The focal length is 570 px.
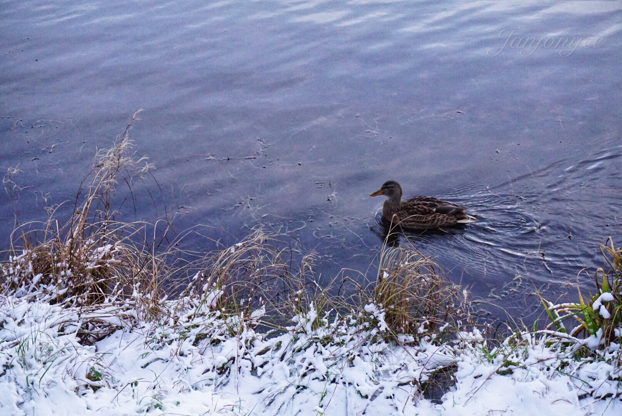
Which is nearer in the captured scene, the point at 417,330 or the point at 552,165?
the point at 417,330

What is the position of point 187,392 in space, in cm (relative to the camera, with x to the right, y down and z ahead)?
(-74, 110, 341)

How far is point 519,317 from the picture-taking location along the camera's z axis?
4.61 meters

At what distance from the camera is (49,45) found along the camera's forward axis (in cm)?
1091

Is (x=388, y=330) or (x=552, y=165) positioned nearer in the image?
(x=388, y=330)

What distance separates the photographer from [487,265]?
5.48 m

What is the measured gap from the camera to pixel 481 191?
263 inches

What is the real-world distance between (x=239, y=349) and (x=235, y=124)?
4.94 m

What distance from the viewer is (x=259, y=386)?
3510mm

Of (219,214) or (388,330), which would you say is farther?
(219,214)

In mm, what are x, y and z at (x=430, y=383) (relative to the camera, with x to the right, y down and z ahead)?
(735, 1081, 3520)

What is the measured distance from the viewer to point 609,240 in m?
5.82

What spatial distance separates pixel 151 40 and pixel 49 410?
9143mm

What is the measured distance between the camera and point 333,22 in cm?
1155

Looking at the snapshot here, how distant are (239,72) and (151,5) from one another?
181 inches

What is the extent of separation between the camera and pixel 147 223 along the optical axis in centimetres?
617

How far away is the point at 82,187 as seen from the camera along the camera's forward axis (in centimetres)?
680

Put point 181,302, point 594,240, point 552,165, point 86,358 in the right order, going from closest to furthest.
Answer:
point 86,358, point 181,302, point 594,240, point 552,165

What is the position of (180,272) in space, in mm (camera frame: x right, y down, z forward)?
(-1203, 590, 5266)

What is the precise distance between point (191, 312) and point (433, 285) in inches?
69.1

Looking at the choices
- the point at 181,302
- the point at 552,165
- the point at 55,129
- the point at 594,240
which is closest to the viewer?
the point at 181,302

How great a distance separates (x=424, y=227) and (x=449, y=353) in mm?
2892

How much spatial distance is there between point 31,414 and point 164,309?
115cm
